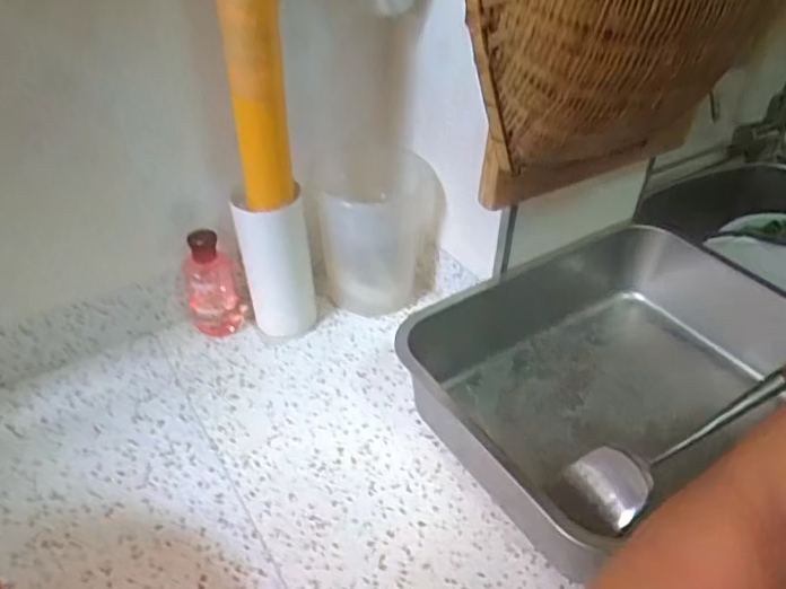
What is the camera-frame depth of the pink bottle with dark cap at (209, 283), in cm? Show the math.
Opposite edges: (197, 229), (223, 337)
True span across the view ≈ 12.6 cm
Span in the image = √((223 - 197)² + (337 - 229)²) = 111 px
Focal length ≈ 630 px
Depth = focal length · true span / span in the image = 630 · 12.6 / 111 = 71.5 cm
